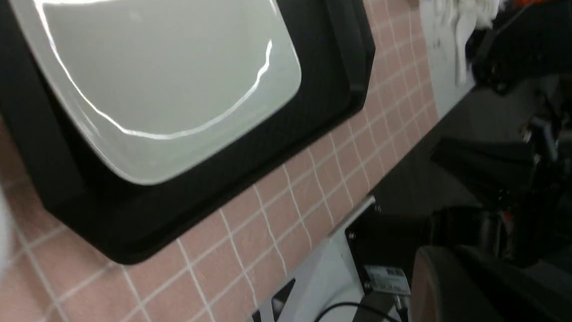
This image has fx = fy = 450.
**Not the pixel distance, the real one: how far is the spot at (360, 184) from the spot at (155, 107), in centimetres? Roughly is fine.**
Estimated: 29 centimetres.

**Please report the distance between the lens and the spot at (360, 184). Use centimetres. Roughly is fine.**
I'd say 55 centimetres.

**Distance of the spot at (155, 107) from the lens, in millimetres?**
About 329 millimetres from the camera.

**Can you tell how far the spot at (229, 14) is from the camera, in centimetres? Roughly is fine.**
That's 40 centimetres.

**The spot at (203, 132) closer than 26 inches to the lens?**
yes

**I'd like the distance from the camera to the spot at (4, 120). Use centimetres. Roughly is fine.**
Roughly 23 centimetres from the viewpoint.

